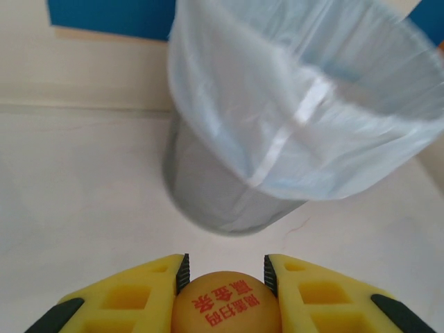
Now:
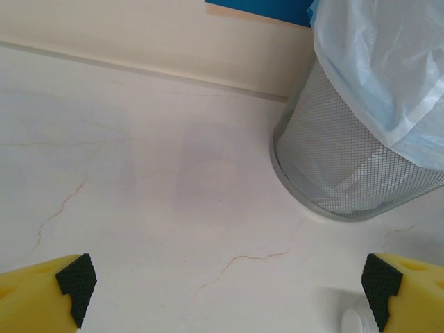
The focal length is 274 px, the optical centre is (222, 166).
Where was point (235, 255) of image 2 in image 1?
hidden
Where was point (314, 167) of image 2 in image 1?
[202, 198]
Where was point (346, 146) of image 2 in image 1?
[223, 182]
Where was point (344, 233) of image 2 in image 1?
[246, 247]
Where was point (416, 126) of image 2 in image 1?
[270, 172]
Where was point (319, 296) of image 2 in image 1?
hidden
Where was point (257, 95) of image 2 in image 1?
[143, 115]
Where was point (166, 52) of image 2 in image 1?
[20, 83]
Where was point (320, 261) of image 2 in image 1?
hidden
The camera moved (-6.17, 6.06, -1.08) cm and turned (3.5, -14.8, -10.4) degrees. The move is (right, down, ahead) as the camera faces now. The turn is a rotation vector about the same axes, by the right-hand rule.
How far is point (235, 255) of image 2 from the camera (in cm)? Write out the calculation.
Match in image 1: hidden, so can't triangulate
Depth by eye ~ 33.2 cm
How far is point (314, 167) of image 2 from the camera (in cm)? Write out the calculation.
Match in image 1: (202, 198)
Lens distortion: small
Without the rotation = (202, 198) rotated by (-3.5, 14.8, 10.4) degrees = (266, 218)
Disparity in y = 218 - 167 = 51 px
Pixels from centre = 218 - 166 = 52 px
Depth = (focal length * move down - pixels from centre * move ahead) / disparity = (274 * 6.06 - 52 * (-1.08)) / 51 = (1660.44 - (-56.16)) / 51 = 1716.6 / 51 = 33.7 cm
